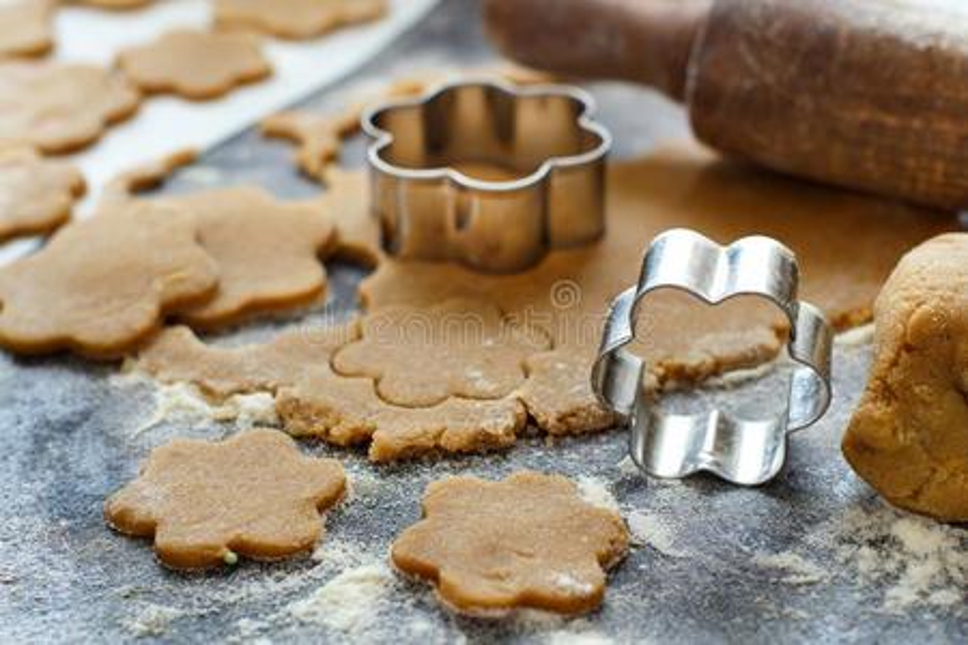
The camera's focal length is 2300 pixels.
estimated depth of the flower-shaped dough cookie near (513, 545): 55 centimetres
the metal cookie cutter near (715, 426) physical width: 6 centimetres
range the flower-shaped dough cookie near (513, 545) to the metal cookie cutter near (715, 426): 8 centimetres
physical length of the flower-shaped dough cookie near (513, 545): 6 centimetres
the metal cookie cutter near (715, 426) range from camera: 60 centimetres
